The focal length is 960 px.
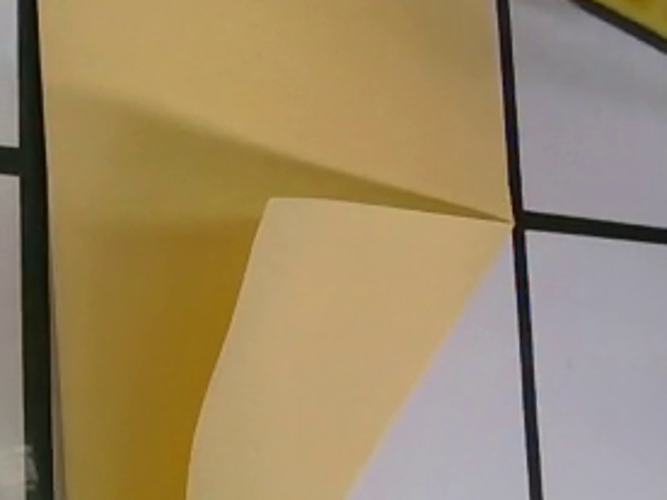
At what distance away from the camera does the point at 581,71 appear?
0.700ft

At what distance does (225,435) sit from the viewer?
0.470 ft

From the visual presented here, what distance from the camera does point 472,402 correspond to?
0.582 ft

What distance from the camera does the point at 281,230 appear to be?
156 millimetres

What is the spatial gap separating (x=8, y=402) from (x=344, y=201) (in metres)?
0.067

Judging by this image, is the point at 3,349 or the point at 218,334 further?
the point at 218,334

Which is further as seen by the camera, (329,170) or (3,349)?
(329,170)

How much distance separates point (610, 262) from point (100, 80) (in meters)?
0.120

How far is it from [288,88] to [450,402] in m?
0.063

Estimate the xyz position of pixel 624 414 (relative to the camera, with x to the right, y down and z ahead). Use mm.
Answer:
(63, 36, 206)

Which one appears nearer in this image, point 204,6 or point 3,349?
point 3,349

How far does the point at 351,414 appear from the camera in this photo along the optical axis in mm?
159

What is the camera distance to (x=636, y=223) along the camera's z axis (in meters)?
0.218

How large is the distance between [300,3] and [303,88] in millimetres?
15

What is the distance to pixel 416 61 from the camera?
7.14 inches

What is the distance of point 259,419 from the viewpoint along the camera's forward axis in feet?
0.484

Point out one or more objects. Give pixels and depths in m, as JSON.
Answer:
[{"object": "paper", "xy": [238, 95], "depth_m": 0.155}]

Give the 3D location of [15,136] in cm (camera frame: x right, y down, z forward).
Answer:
(-4.3, -1.5, 13.0)
